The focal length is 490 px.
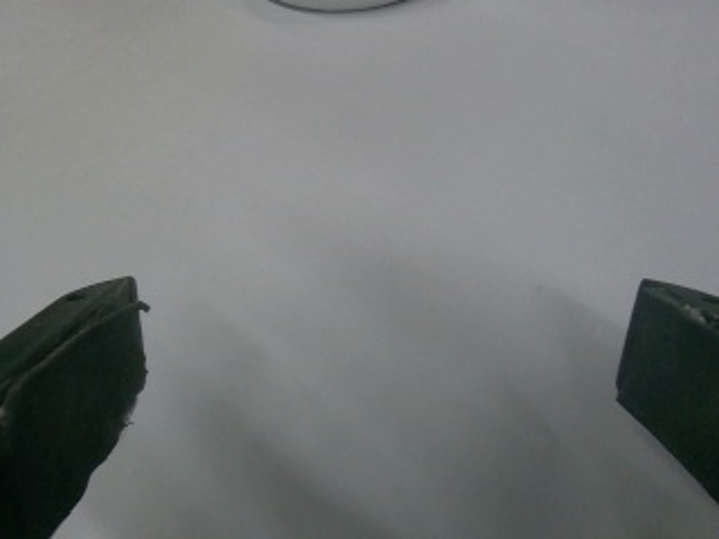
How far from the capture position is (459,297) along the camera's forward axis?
0.445ft

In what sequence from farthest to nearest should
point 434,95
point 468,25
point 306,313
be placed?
1. point 468,25
2. point 434,95
3. point 306,313

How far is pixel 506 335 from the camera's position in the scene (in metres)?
0.13

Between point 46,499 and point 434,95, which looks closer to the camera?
point 46,499

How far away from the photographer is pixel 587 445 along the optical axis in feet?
0.37

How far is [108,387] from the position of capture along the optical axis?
0.07 m

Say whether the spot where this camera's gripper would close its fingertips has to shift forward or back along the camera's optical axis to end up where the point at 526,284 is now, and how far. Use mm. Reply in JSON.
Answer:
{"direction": "forward", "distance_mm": 24}

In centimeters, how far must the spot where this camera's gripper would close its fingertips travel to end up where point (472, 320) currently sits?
3.5

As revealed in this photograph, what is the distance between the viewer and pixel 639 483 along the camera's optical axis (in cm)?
10.8

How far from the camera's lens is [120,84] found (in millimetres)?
199

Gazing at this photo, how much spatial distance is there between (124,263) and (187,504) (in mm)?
76

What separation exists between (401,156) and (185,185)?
2.94 inches

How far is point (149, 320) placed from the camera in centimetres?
13.7

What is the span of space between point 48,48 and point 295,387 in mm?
209

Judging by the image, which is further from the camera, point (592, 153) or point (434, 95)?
point (434, 95)

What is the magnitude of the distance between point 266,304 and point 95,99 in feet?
0.42

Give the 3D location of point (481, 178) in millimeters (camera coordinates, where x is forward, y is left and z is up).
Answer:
(158, -39, 29)

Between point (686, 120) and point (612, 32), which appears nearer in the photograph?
point (686, 120)

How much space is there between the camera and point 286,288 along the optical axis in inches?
5.52

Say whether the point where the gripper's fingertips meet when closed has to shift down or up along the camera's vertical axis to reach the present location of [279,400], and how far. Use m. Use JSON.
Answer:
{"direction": "down", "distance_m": 0.027}

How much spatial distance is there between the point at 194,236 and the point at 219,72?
85 millimetres

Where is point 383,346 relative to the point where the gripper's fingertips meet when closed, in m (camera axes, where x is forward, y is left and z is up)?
(0.016, -0.004, -0.014)

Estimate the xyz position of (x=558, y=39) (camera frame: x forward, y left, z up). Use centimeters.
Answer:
(19.6, -7.8, 9.1)

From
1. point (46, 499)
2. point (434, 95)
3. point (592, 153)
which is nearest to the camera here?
point (46, 499)

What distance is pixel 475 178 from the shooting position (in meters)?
0.16

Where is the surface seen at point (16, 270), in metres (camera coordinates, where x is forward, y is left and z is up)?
(0.150, 0.110, 0.000)

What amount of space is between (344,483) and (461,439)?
29 mm
